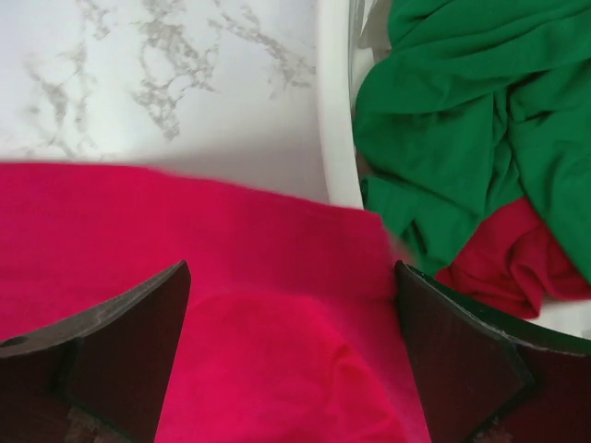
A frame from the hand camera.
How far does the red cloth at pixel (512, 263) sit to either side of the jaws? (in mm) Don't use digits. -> One hundred sixty millimetres to the right
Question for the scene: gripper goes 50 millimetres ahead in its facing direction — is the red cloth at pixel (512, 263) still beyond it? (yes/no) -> Yes
